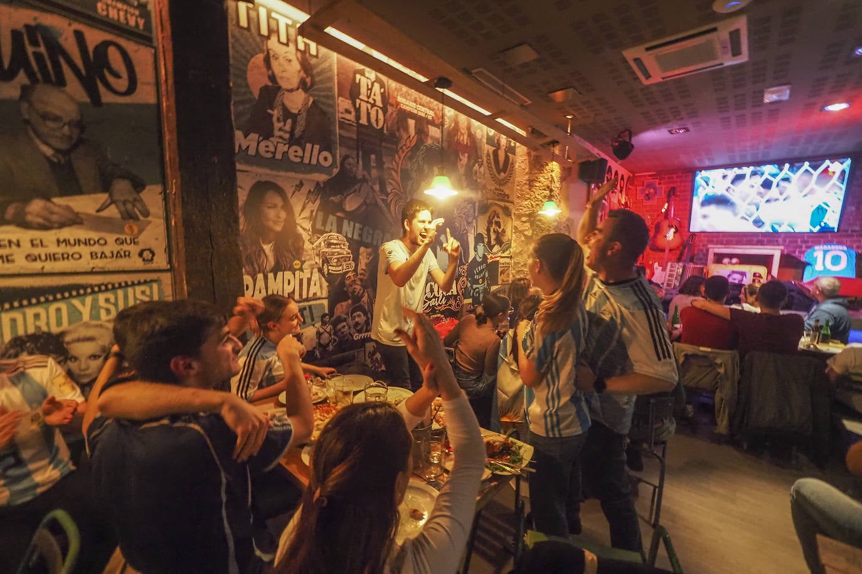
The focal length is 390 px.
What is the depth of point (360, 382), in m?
2.336
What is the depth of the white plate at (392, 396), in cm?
215.6
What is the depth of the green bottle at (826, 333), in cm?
425.4
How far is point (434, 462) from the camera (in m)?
1.595
